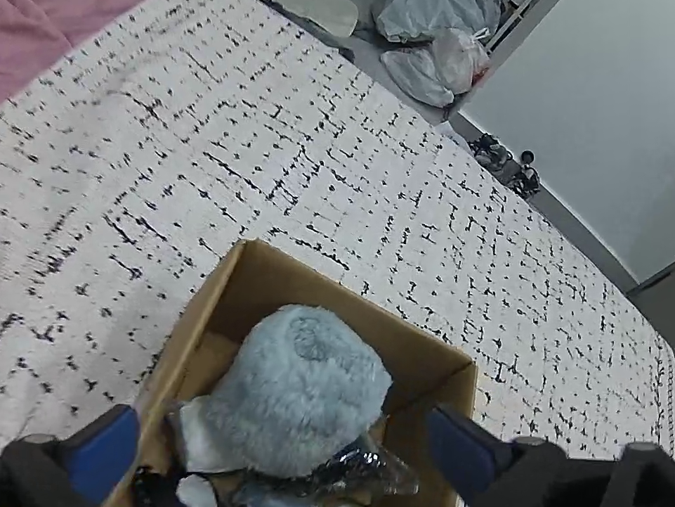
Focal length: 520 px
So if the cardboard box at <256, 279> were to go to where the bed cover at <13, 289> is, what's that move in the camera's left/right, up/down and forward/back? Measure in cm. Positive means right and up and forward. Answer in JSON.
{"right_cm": -14.3, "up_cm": -0.5, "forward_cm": -0.9}

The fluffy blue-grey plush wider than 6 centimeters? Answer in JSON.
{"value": true}

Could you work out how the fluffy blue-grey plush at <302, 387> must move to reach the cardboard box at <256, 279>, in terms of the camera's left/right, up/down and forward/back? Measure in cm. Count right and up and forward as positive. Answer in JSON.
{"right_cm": -2.4, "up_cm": 4.9, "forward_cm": 5.7}

